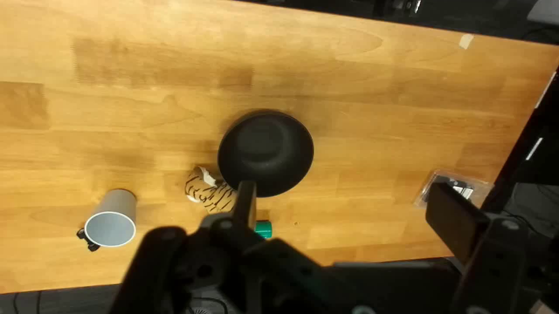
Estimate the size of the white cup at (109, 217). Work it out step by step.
True size ≈ 10.1 cm
Endpoints: (108, 246), (110, 190)
Size in pixels = √((110 - 108)² + (246 - 190)²) = 56 px
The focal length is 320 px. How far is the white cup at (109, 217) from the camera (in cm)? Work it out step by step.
Distance from the camera = focal length × true size / size in pixels = 320 × 10.1 / 56 = 57.7 cm
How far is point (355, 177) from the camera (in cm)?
70.7
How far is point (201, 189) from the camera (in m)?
0.574
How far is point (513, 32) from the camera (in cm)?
151.3
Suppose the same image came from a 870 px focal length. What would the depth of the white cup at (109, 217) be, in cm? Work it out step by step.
Distance from the camera = focal length × true size / size in pixels = 870 × 10.1 / 56 = 156.9 cm
